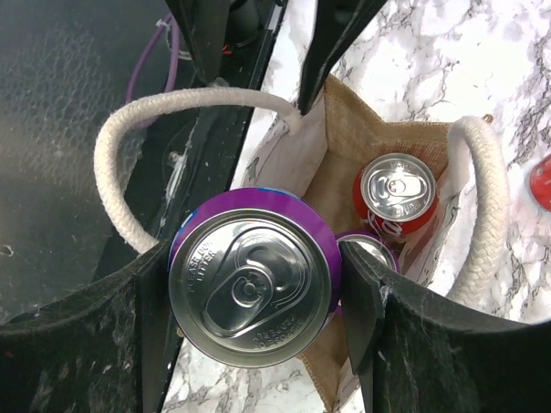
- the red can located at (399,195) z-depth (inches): 10
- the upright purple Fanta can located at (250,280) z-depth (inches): 5
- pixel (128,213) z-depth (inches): 7
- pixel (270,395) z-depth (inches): 14
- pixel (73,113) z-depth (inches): 19
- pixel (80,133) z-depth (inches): 19
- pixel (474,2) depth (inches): 17
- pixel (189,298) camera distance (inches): 5
